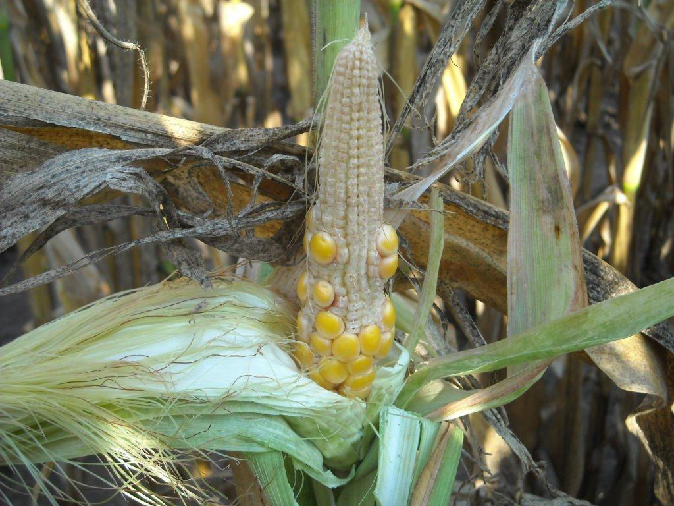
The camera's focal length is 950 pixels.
Measure the width of the corn cob from the image. Answer in inches. Number only.

1.3

Quick question, how long is the corn cob (inches)? Number only.

5.2

